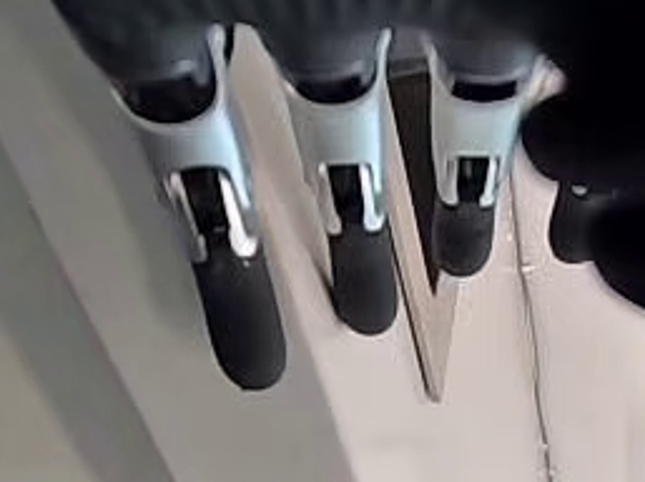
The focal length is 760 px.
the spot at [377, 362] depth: 6.2 inches
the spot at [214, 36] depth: 3.7 inches
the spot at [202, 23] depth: 3.4 inches
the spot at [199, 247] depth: 4.5 inches
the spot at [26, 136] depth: 4.8 inches
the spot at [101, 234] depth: 4.9 inches
